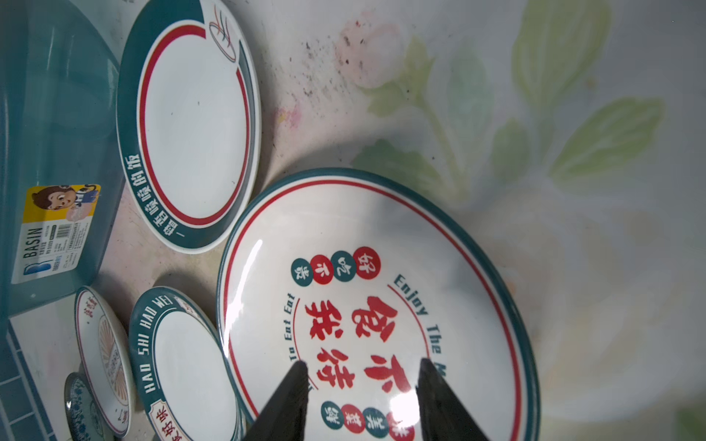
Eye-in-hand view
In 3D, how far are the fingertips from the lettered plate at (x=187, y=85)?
approx 24.0 centimeters
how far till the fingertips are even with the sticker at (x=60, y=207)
Roughly 16.3 centimeters ahead of the tips.
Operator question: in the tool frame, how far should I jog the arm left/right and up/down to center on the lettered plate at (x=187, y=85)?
It's 14.1 centimeters left and 9.5 centimeters up.
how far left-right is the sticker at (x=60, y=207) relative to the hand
My estimate is 29.4 centimeters left.
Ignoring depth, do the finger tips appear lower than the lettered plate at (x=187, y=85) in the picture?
Yes.
